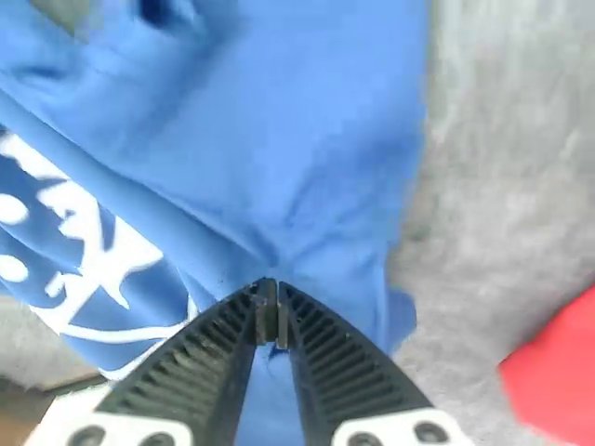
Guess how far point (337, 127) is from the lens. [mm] 138 millimetres.
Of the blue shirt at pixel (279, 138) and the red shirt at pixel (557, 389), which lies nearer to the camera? The blue shirt.
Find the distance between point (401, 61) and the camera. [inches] 5.0 inches.
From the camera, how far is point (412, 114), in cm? 13.7 centimetres.
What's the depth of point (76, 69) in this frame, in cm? 13.0 centimetres.
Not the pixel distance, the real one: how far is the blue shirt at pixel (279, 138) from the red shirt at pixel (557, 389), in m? 0.156 metres.
